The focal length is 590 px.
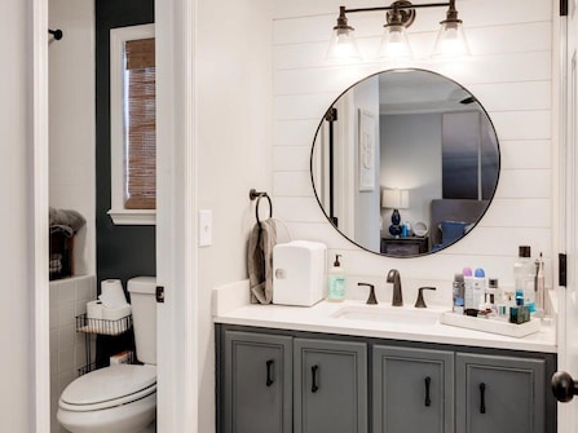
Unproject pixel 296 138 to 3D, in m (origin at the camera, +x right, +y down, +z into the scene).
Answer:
(0.04, -0.39, 2.93)

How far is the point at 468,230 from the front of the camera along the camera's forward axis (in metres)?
2.63

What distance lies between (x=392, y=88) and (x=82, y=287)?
1.89 meters

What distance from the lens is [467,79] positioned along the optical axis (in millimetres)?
2619

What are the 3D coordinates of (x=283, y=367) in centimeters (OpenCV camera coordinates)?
(-2, 60, 234)

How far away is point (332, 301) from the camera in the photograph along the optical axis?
2.78m

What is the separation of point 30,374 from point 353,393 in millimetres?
1220

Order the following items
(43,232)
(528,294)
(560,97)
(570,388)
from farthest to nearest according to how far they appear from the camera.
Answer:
1. (528,294)
2. (560,97)
3. (43,232)
4. (570,388)

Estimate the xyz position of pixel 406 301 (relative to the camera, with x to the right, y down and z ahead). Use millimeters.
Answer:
(544, 394, 2730)

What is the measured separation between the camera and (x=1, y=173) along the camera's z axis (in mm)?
1349

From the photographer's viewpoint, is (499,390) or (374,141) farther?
(374,141)

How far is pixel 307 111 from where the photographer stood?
290 cm

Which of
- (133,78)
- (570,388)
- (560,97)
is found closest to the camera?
(570,388)

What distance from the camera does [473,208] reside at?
2619mm

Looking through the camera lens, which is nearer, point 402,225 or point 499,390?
point 499,390

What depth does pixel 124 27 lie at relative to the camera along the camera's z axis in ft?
10.2

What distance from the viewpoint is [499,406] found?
2052 millimetres

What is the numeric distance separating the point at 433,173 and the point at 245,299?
1033mm

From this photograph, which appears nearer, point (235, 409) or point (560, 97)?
point (560, 97)

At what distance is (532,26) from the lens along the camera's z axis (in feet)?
8.19

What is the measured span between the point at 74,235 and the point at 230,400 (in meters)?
1.39

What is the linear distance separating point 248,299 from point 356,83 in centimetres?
113

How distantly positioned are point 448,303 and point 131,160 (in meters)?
1.74
